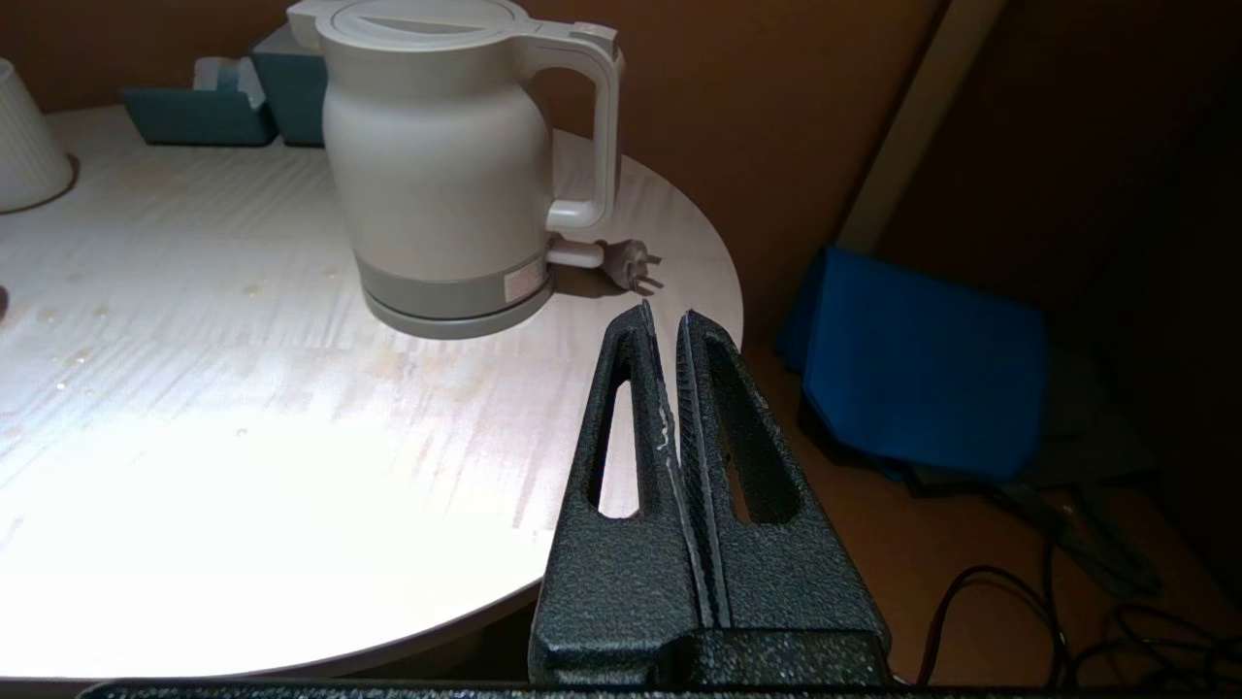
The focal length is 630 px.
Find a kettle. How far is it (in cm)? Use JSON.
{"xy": [445, 163], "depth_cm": 34.2}
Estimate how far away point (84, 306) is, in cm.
44.7
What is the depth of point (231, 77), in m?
0.621
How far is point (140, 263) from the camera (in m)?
0.483
